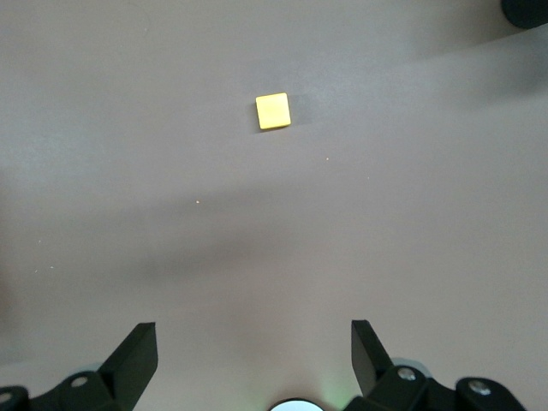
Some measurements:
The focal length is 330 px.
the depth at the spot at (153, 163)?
around 591 mm
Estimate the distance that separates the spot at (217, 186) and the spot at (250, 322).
around 277 mm
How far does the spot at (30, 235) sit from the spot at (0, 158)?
around 146 mm
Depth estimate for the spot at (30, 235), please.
around 620 mm
